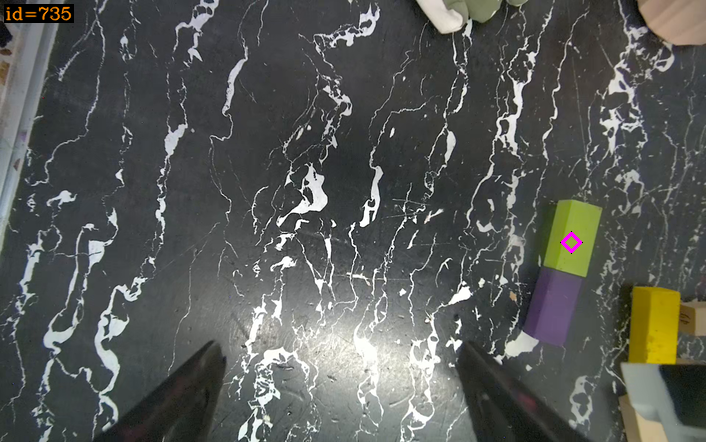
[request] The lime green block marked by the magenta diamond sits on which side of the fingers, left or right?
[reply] right
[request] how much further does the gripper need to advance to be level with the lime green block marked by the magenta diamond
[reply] roughly 123 millimeters
